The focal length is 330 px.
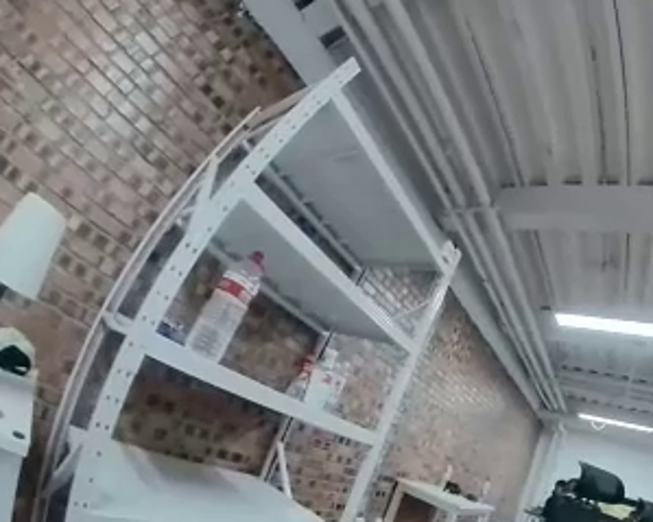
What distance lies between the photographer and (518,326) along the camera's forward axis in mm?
2632

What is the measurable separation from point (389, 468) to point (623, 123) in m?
2.639

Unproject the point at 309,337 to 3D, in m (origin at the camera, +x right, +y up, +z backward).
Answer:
(-0.098, -0.376, -1.721)

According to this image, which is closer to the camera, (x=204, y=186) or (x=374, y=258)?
(x=204, y=186)

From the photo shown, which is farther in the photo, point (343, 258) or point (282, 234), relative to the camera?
point (343, 258)

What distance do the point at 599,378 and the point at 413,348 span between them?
363.5cm

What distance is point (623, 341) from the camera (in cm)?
216.6

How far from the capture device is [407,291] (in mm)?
2178

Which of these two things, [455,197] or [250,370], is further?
[455,197]

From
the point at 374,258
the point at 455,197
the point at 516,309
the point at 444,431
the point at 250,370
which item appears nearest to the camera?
the point at 250,370

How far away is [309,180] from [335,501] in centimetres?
174.5

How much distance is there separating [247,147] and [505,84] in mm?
1366

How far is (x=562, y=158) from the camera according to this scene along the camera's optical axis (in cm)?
175.6

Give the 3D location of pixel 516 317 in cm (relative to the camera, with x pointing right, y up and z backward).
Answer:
(162.2, -42.8, -254.8)

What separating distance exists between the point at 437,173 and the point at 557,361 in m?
3.220

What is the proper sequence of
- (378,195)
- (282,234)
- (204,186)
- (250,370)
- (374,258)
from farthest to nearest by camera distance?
(374,258), (250,370), (378,195), (204,186), (282,234)

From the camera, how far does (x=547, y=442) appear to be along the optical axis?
3.428 m

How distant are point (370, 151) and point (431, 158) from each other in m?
1.044

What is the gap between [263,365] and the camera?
1.556m

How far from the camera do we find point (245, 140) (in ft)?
4.730

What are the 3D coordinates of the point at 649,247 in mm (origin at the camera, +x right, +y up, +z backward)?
(2165, 287, -1641)

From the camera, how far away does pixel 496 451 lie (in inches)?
120.77

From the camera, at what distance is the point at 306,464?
1.633 meters
